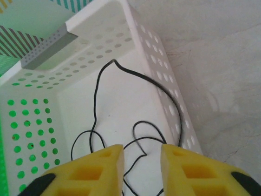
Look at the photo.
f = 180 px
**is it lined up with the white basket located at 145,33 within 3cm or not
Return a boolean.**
False

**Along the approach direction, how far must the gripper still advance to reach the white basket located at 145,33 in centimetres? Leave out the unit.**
7.7

